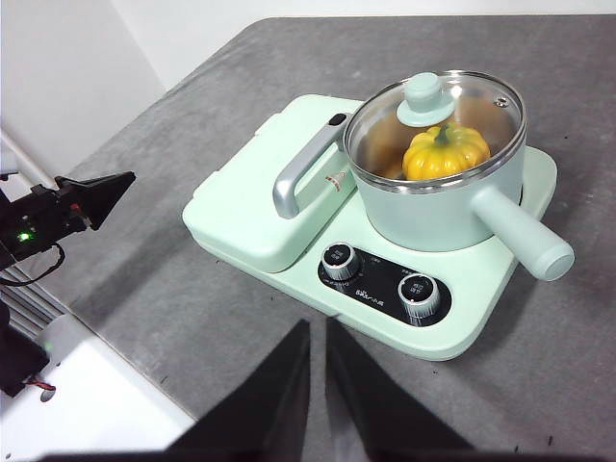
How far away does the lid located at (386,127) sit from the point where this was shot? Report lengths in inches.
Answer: The depth is 17.2 in.
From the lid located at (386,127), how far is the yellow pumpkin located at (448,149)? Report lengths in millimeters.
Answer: About 66 mm, straight-line.
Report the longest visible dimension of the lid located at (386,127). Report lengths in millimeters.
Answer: Best guess, 153 mm.
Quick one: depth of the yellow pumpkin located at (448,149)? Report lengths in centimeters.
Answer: Roughly 41.2 cm from the viewpoint.
